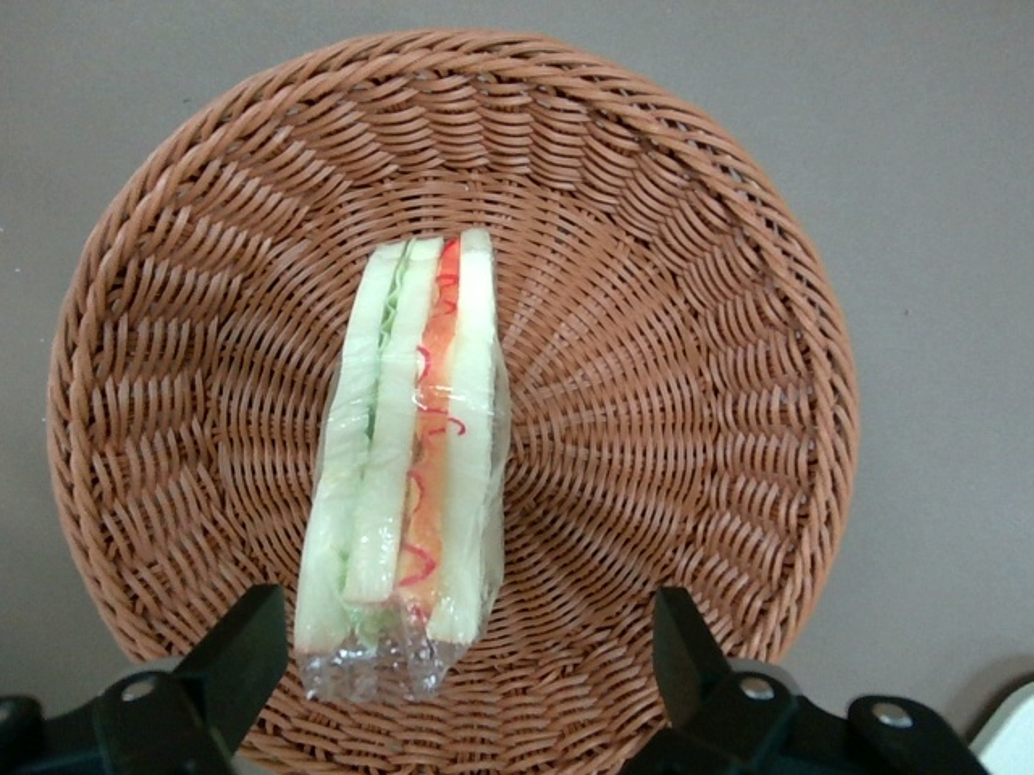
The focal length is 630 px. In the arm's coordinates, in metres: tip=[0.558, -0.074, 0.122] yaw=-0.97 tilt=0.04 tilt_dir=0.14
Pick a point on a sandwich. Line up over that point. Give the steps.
Sandwich: at (407, 469)
Where the gripper would land: (475, 595)
Gap right in the image ≈ -0.019 m
Gap up in the image ≈ 0.031 m
Image right, in the arm's axes = (cos(yaw), sin(yaw)) = (cos(-0.97), sin(-0.97)) = (0.565, -0.825)
Image up, in the arm's axes = (-sin(yaw), cos(yaw)) = (0.825, 0.565)
Move = gap right · image right + gap up · image up = -0.019 · (0.565, -0.825) + 0.031 · (0.825, 0.565) = (0.015, 0.033) m
Goal = tip + move = (0.558, -0.074) + (0.015, 0.033) = (0.573, -0.041) m
Length of the move = √(0.015² + 0.033²) = 0.036 m
Lined up before moving (within 0.02 m)? 0.036 ≥ 0.02, so no
